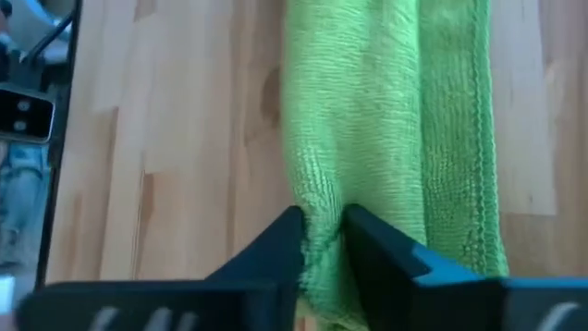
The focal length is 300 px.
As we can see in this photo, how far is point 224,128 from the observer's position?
0.171 metres

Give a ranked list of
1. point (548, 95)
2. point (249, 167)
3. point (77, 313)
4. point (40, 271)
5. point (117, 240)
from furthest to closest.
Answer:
point (40, 271)
point (117, 240)
point (249, 167)
point (548, 95)
point (77, 313)

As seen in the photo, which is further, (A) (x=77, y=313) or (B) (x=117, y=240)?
(B) (x=117, y=240)

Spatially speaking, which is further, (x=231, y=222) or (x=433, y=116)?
(x=231, y=222)

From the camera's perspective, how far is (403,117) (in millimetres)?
103

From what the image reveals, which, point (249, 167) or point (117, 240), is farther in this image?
point (117, 240)

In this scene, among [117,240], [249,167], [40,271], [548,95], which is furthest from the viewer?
[40,271]

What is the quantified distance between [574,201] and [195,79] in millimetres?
191

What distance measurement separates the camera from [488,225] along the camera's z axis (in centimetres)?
9.2

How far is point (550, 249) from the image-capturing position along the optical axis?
91 millimetres

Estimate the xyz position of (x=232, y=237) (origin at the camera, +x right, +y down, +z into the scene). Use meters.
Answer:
(-0.032, 0.038, 0.158)

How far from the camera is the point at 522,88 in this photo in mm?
100

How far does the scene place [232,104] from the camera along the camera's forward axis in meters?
0.171

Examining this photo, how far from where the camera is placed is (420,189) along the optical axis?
99 millimetres

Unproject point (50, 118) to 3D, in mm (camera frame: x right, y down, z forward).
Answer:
(-235, -45, 286)

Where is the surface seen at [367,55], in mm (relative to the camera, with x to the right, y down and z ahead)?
(27, -41, 112)

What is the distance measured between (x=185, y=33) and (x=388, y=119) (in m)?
0.164

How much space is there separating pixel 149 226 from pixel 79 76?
190 millimetres

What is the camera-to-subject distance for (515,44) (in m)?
0.103

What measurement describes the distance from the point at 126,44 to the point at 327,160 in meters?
0.227

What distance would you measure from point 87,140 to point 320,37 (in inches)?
9.47

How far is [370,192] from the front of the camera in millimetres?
101

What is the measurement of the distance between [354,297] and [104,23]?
0.311m
